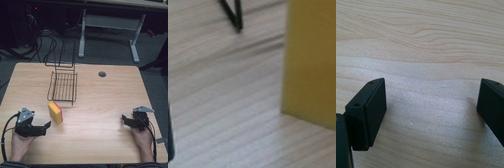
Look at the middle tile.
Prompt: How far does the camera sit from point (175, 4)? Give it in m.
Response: approx. 0.255 m

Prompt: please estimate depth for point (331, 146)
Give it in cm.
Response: approx. 18.9 cm

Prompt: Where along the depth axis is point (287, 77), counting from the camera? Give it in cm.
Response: approx. 17.7 cm

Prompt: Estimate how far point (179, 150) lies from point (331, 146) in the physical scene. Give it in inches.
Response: approx. 3.0 in

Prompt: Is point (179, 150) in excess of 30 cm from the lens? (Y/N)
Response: N

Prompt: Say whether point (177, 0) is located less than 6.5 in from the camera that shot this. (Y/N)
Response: N

